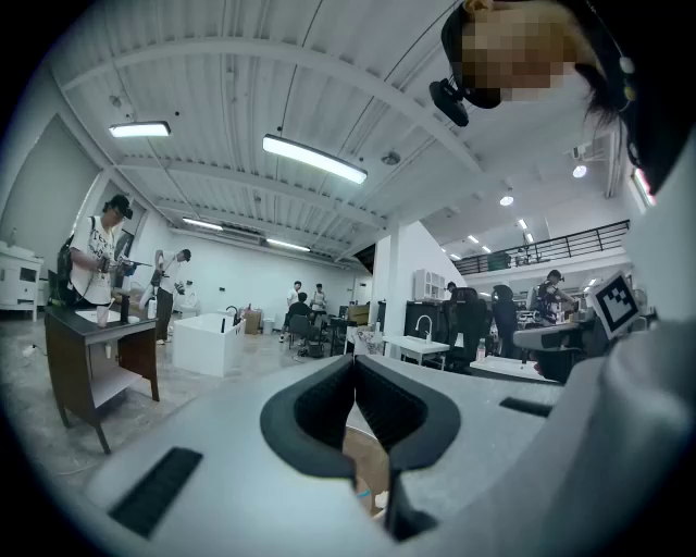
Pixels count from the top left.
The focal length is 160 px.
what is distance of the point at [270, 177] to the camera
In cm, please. 216.3 centimetres from the camera.
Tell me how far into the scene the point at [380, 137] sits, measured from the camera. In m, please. Close to 1.425 metres.
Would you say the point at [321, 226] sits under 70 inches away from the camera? no
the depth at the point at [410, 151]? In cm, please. Depth: 153.4 centimetres.
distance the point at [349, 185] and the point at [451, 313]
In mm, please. Roughly 2196 millimetres in a straight line.
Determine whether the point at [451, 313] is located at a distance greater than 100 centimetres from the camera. yes
